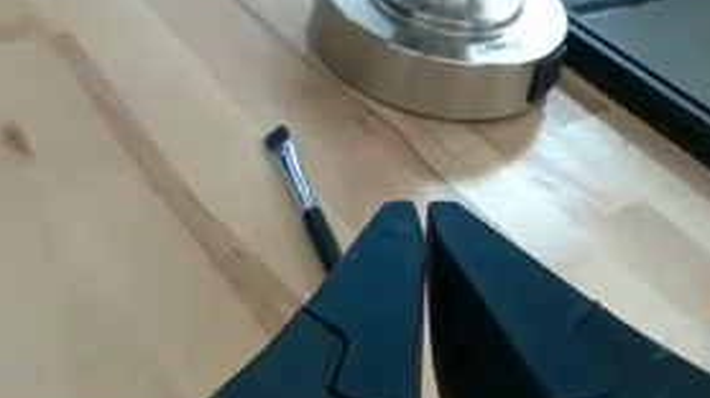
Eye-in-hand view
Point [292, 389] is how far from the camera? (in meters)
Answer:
0.063
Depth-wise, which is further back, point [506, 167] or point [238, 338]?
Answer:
point [506, 167]
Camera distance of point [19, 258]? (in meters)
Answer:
0.275
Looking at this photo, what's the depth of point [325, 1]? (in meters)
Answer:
0.390
